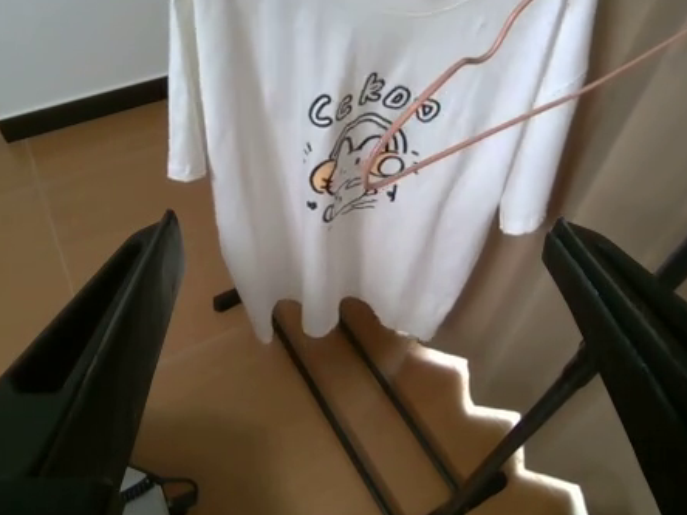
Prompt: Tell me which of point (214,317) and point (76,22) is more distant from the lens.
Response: Point (76,22) is more distant.

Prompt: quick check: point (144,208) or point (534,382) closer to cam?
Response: Point (534,382) is in front.

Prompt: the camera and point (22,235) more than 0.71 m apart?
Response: yes

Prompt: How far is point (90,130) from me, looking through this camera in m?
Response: 1.84 m from the camera.

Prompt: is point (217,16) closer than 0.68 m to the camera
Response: yes

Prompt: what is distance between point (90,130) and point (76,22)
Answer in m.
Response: roughly 0.38 m

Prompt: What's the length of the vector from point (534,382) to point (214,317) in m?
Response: Best guess: 0.86 m.

